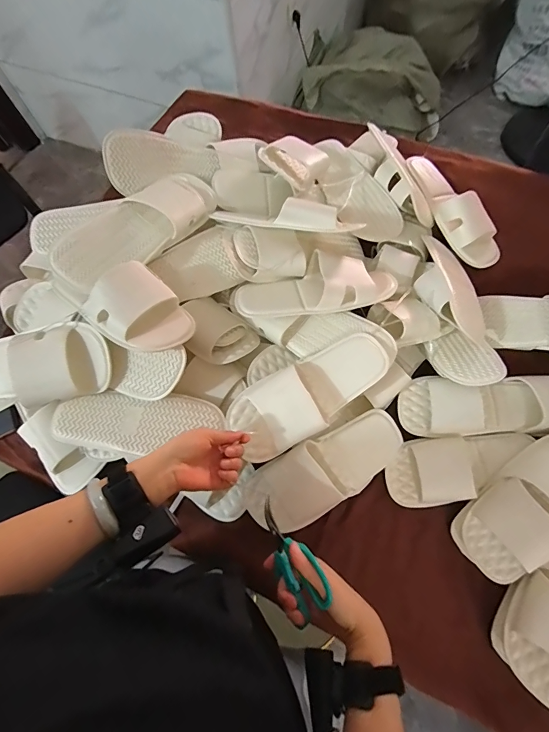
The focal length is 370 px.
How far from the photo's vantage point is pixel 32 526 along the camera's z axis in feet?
1.209

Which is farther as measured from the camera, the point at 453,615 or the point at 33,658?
the point at 453,615

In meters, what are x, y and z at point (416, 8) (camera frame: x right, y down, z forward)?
(0.660, -1.664, 1.732)

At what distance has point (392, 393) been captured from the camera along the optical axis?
0.636 metres

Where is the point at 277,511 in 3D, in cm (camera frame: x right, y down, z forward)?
(0.5, 22.6, 57.6)

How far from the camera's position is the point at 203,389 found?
614 mm

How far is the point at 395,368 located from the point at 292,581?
0.359 m

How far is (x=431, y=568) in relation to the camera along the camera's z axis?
22.43 inches

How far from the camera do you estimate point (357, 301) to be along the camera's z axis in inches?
23.68

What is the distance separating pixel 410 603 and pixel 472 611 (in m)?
0.087

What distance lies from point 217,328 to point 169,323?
89 millimetres

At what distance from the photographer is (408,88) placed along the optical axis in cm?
158.2

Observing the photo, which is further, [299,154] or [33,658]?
[299,154]

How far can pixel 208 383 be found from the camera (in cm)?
61.9

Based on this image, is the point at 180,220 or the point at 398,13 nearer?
the point at 180,220

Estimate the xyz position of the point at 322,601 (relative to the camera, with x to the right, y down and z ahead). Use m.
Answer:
(0.052, 0.253, 0.400)

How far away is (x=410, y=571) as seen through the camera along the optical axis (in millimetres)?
572

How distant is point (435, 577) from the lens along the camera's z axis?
0.566 meters

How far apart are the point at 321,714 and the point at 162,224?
0.680m

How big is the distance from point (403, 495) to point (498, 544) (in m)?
0.141

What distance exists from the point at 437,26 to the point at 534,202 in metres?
1.588

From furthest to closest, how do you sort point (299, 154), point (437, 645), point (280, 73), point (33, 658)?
point (280, 73) > point (299, 154) > point (437, 645) > point (33, 658)

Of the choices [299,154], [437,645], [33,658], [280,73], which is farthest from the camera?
[280,73]
